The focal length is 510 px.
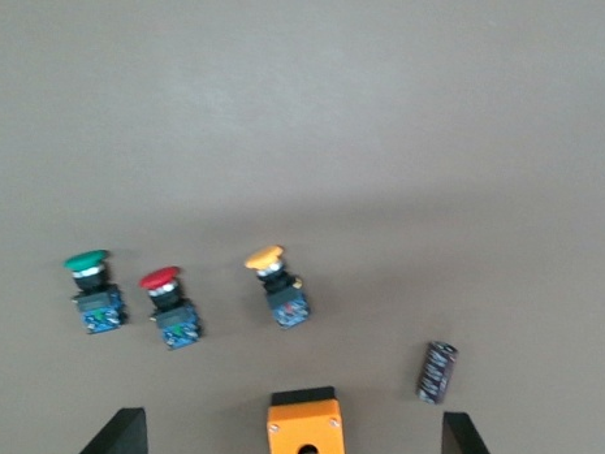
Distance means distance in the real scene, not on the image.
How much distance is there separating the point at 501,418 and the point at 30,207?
1.826 feet

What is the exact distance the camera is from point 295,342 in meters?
0.54

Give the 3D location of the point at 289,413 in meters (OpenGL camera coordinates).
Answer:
(-0.013, -0.189, -0.508)

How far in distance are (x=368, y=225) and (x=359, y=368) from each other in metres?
0.16

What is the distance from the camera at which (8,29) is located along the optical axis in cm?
48.8

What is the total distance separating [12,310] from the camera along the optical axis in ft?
1.75

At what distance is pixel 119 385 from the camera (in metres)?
0.55

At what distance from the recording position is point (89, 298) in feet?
1.65

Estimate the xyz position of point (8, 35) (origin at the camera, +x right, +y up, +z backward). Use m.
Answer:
(-0.274, 0.179, -0.489)

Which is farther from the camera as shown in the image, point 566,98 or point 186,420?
point 186,420

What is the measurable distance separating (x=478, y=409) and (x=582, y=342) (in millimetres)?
140

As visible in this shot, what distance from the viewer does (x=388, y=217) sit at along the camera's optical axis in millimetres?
521

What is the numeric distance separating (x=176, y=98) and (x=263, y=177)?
113 millimetres

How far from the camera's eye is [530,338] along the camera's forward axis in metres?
0.55

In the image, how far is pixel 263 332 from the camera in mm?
540

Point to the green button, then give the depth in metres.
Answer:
[89, 284], 0.506 metres

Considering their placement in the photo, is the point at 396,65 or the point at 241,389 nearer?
the point at 396,65
